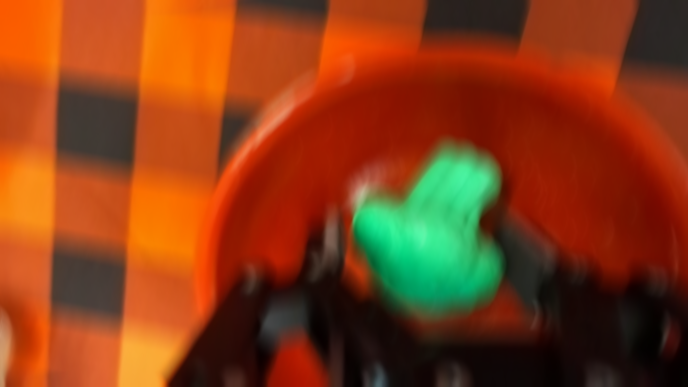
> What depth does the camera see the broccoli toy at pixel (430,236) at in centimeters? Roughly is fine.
about 13 cm
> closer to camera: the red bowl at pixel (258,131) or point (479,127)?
the red bowl at pixel (258,131)
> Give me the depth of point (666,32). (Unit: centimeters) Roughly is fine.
about 16 cm
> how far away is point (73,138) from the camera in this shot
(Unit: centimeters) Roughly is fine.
about 19 cm
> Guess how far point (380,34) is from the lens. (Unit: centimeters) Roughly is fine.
about 17 cm
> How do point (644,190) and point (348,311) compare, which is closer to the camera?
point (348,311)
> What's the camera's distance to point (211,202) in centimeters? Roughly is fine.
about 13 cm
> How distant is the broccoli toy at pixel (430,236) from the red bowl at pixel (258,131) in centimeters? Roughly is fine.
about 6 cm
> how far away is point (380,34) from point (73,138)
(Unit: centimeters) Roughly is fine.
about 15 cm
